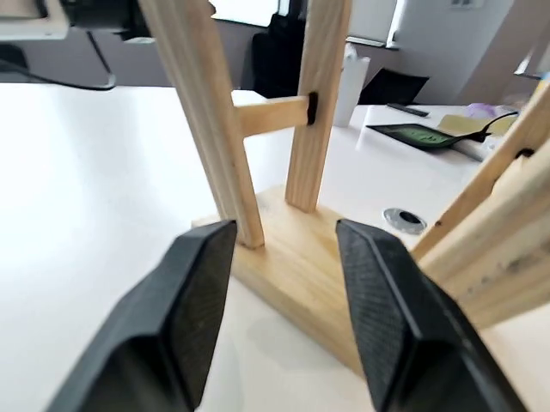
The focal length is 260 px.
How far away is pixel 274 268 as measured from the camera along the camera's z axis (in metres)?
0.199

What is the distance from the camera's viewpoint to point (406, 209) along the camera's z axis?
37.4 centimetres

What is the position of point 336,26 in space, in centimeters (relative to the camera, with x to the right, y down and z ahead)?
(3.5, -12.1, 16.6)

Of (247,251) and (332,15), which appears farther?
(247,251)

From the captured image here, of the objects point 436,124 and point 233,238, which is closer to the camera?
point 233,238

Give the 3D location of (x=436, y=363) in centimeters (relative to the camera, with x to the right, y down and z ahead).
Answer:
(3.2, 3.0, 5.3)

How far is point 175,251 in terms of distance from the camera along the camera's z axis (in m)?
0.068

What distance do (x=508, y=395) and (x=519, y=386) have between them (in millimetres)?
213

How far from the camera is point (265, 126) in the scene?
17.7 cm

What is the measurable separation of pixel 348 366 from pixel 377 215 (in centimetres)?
21.9

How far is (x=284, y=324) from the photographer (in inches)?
7.51

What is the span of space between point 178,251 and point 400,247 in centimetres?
5.9

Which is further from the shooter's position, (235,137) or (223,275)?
(235,137)

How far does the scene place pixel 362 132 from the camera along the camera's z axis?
2.219 ft

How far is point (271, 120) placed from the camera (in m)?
0.179

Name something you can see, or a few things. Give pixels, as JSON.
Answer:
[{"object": "short crossbar", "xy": [271, 112]}]

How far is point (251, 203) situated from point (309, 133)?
0.085 meters

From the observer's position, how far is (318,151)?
0.225 m
